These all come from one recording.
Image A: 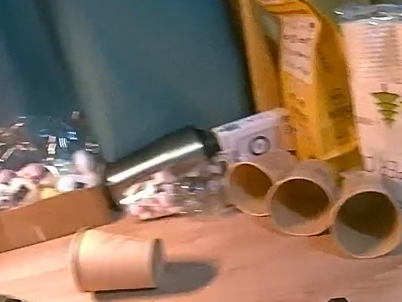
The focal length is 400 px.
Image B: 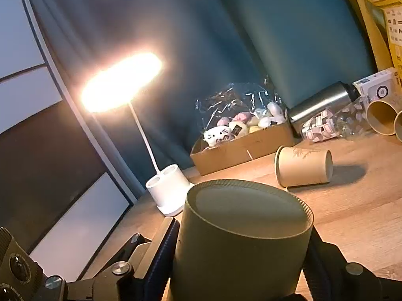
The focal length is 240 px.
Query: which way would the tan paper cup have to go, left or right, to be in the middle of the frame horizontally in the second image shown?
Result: Left
